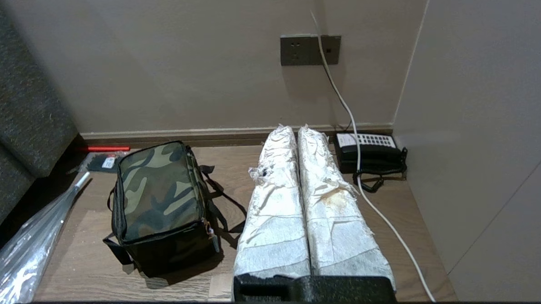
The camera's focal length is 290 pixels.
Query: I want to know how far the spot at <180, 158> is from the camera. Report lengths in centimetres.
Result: 81.7 centimetres
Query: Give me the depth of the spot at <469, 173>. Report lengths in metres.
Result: 0.637 metres
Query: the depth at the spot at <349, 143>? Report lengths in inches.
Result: 39.8 inches
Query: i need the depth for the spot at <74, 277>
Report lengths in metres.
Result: 0.769 metres
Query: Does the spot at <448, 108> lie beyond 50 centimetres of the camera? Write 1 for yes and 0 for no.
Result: 1
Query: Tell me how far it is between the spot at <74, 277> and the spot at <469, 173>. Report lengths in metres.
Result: 1.007 metres
